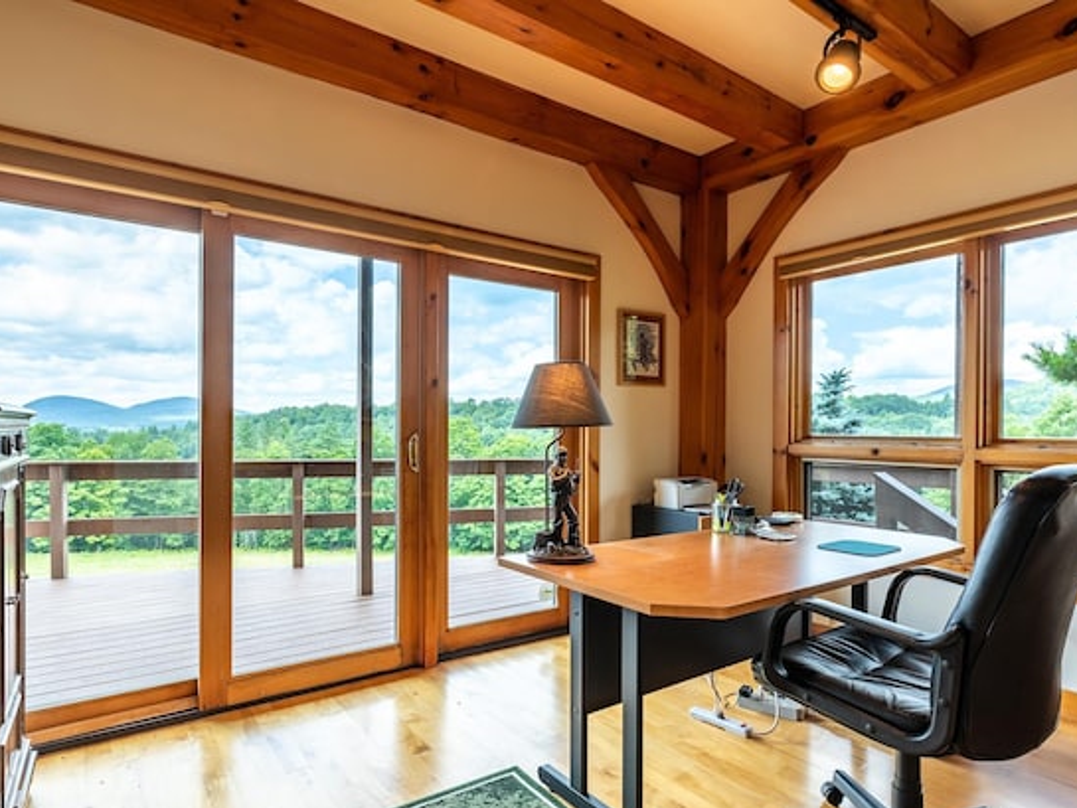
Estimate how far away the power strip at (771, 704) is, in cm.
260.5
